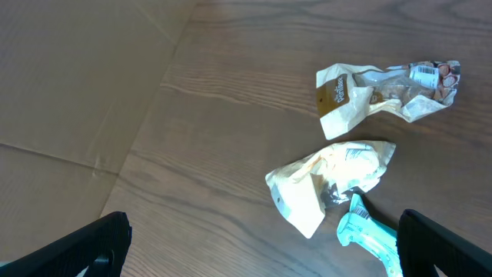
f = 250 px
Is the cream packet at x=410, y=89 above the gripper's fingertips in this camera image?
yes

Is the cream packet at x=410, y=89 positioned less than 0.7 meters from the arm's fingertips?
yes

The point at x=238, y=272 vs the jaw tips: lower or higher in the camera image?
lower

